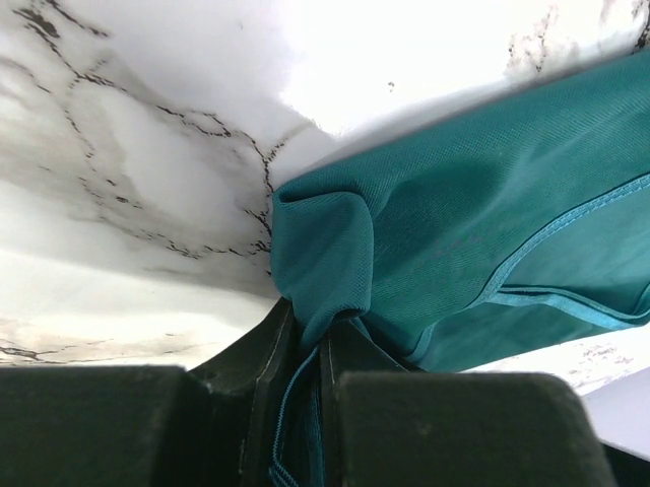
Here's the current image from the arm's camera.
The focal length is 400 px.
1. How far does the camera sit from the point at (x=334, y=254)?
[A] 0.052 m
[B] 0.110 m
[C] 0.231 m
[B]
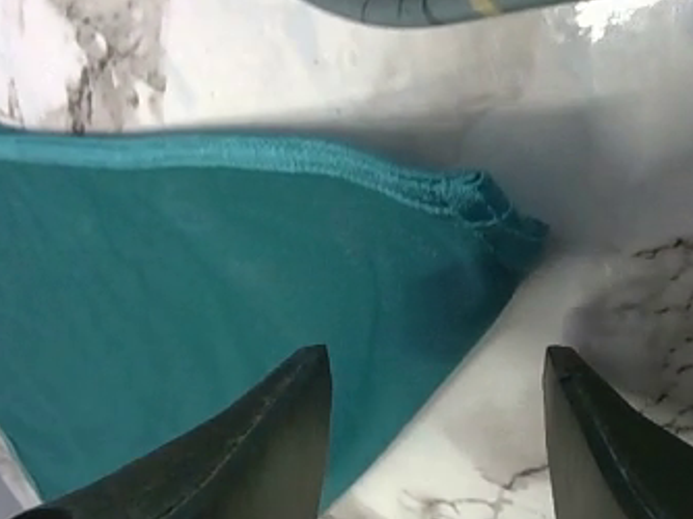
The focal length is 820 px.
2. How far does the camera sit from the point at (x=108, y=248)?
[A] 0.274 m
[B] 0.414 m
[A]
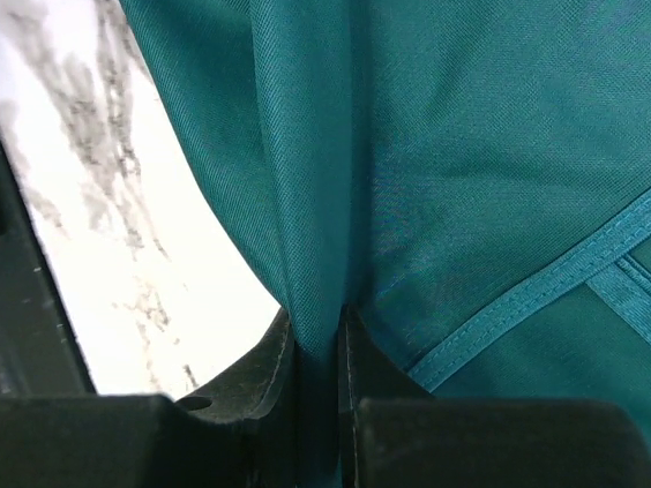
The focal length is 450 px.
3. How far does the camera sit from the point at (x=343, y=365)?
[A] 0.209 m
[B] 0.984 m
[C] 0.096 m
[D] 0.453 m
[C]
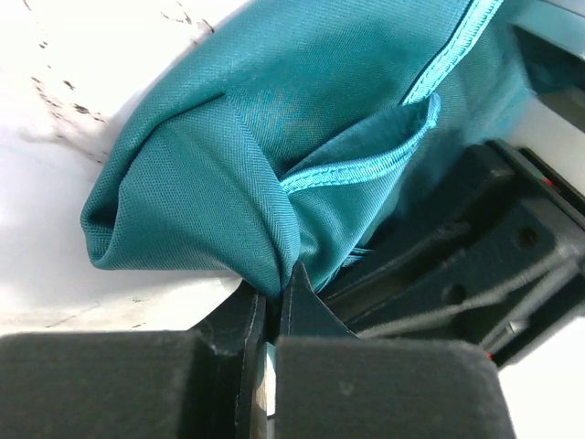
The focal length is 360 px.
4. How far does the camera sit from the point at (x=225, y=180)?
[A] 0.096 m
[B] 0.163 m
[A]
